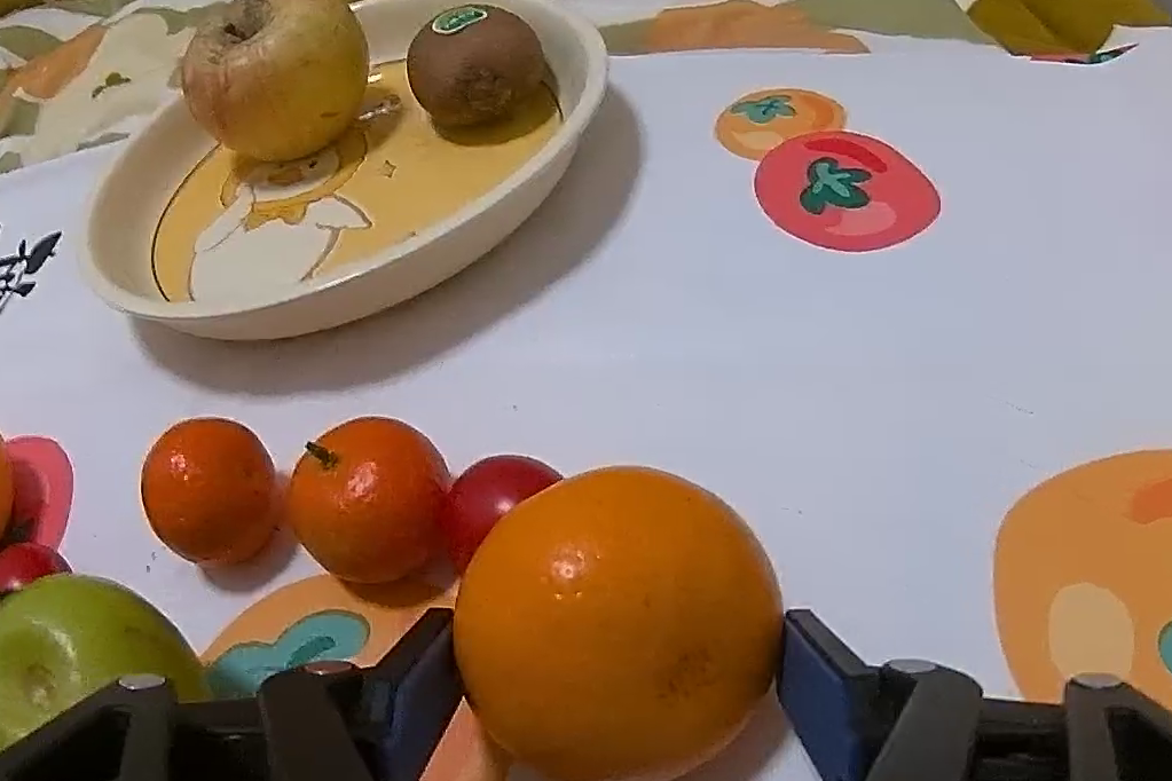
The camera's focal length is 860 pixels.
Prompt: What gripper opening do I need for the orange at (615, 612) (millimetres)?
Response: 50 mm

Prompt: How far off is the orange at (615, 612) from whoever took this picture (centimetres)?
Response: 12 cm

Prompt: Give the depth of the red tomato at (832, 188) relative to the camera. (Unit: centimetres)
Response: 26 cm

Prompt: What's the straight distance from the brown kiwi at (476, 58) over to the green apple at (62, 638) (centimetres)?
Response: 22 cm

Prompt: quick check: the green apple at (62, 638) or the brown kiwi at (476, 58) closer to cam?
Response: the green apple

